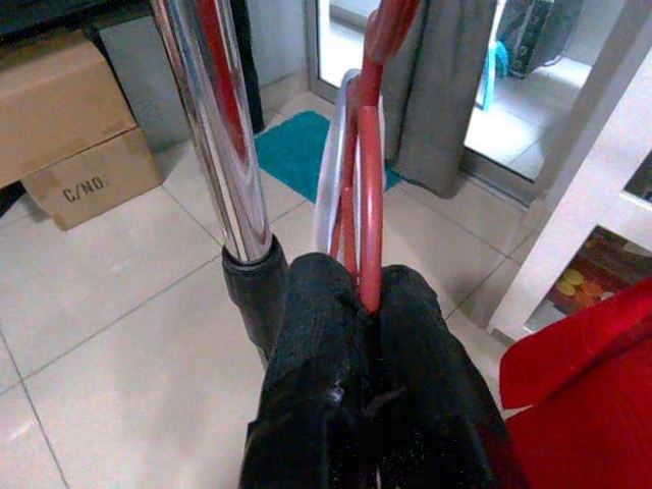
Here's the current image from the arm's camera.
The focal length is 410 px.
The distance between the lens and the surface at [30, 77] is 98 cm.
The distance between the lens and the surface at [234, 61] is 12 cm.
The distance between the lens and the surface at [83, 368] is 96 cm.
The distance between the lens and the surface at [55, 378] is 95 cm.
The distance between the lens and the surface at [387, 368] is 7 cm.
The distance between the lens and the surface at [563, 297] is 79 cm.
